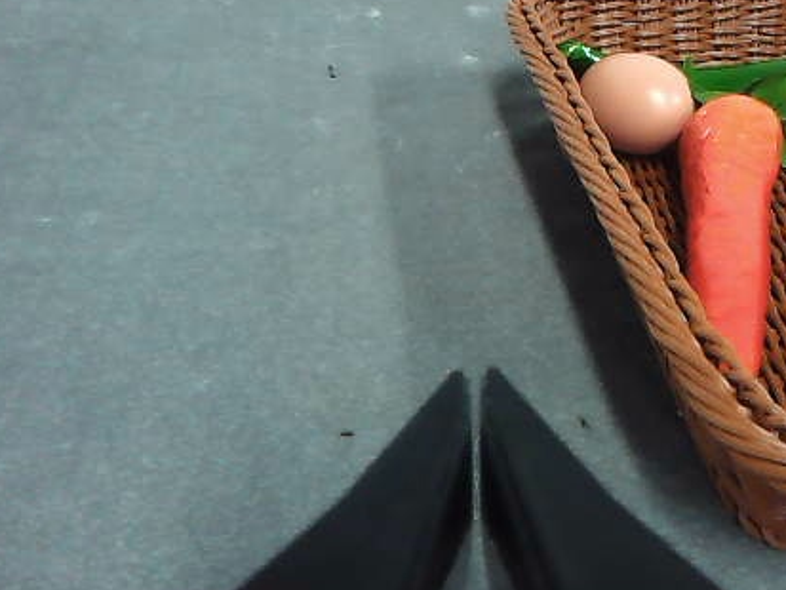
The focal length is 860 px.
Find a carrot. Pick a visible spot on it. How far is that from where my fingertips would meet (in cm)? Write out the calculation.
Where the fingertips would meet: at (483, 392), depth ≈ 12.3 cm
Carrot: at (731, 147), depth ≈ 32.2 cm
Ahead = object depth − fingertip depth = 32.2 − 12.3 = 19.9 cm
Right of the fingertips ≈ 9.4 cm
Down from the fingertips ≈ -4.4 cm
Total distance = √(ahead² + right² + down²) = √(19.9² + 9.4² + (-4.4)²) = 22.4 cm
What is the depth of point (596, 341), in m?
0.30
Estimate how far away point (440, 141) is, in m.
0.41
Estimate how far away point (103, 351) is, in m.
0.28
